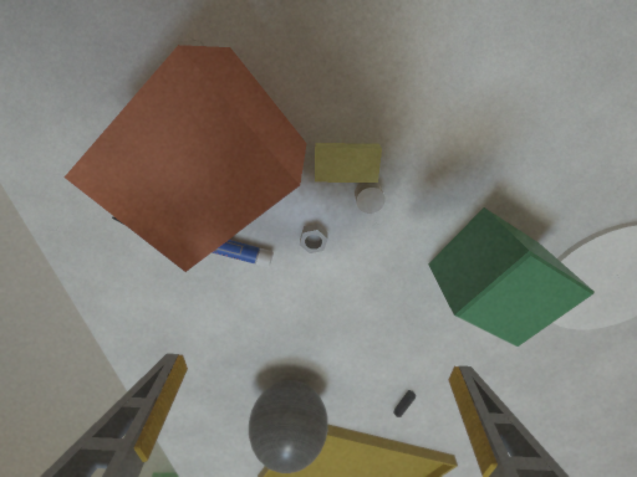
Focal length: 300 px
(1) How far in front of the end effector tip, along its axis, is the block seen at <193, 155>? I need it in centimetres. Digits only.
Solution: 3.5
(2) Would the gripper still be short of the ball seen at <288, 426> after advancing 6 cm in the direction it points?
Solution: no
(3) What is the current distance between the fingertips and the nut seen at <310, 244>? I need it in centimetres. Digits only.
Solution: 9.4
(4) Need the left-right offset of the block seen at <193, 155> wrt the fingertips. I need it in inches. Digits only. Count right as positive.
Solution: -1.8
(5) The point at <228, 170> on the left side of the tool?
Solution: yes
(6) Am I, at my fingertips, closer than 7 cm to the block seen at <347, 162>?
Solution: no
